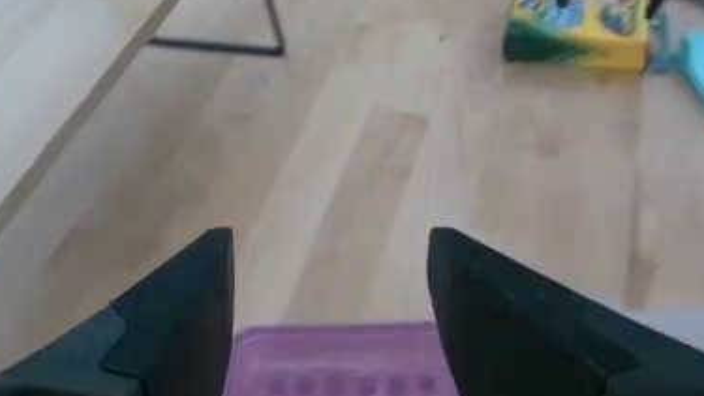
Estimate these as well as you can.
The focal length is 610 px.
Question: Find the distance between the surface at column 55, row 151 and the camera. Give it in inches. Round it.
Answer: 12

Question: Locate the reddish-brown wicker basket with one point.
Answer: Not in this picture.

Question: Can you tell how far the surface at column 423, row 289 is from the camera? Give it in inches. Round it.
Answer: 15

